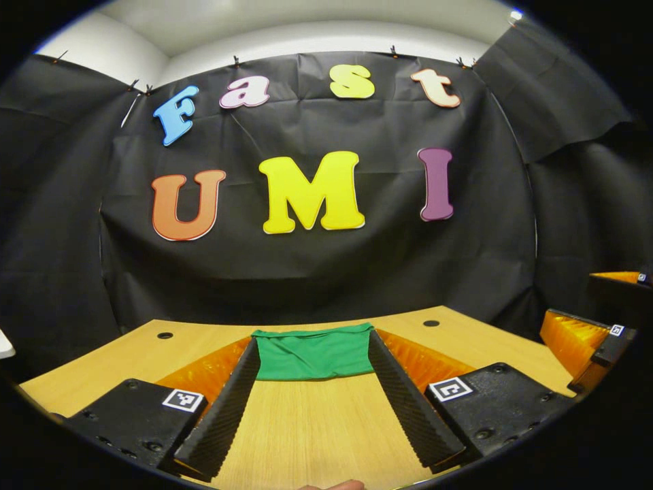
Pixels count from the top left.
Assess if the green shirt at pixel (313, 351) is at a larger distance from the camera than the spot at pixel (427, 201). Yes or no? No.
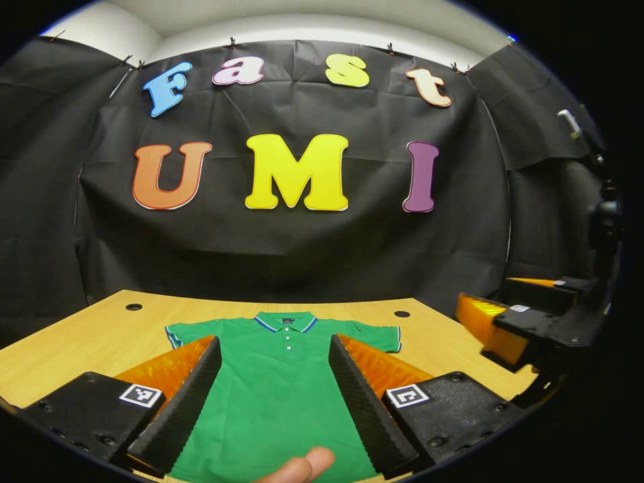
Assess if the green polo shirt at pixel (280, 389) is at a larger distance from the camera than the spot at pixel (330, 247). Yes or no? No.
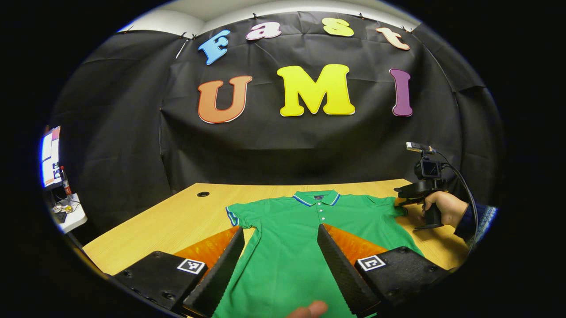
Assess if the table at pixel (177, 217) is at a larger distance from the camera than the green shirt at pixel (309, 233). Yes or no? Yes.
